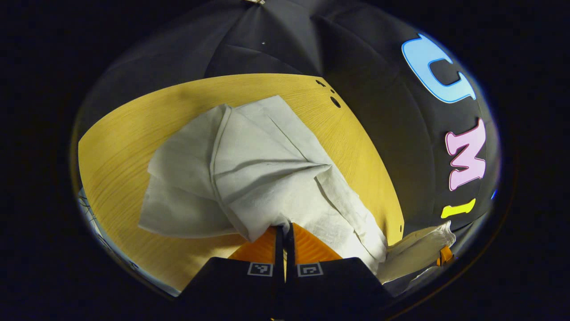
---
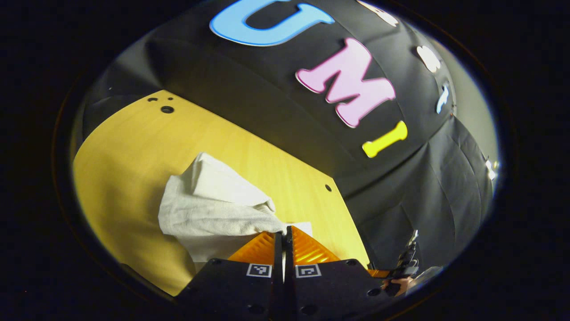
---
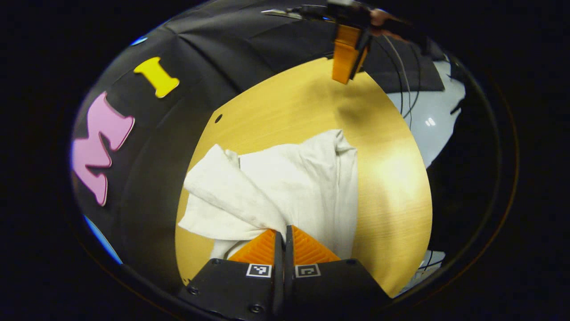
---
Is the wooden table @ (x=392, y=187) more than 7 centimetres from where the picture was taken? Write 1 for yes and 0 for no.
1
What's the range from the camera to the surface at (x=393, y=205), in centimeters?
About 13.3 centimetres.
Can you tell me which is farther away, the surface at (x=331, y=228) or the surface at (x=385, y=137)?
The surface at (x=385, y=137).
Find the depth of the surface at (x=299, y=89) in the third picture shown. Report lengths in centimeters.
About 34.0 centimetres.
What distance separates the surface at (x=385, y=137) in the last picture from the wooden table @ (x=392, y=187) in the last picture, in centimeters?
About 8.4 centimetres.
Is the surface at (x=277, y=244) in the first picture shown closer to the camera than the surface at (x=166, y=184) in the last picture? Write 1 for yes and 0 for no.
1
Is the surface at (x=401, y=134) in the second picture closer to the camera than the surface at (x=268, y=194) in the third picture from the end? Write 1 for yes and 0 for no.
0
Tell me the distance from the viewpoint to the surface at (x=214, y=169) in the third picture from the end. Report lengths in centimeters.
About 11.3 centimetres.
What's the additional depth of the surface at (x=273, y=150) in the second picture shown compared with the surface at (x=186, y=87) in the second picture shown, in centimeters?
About 28.2 centimetres.
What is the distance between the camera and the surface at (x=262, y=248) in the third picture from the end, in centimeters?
About 7.9 centimetres.
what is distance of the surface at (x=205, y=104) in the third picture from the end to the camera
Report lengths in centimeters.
About 14.5 centimetres.
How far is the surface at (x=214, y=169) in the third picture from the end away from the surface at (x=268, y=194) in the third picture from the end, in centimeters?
About 5.4 centimetres.
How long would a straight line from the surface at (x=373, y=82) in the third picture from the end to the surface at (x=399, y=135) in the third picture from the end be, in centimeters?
About 23.5 centimetres.
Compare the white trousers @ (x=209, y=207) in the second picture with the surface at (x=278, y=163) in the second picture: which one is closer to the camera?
The white trousers @ (x=209, y=207) in the second picture.
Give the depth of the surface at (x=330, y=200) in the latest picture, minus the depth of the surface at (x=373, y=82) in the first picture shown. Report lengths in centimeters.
-17.4 centimetres.
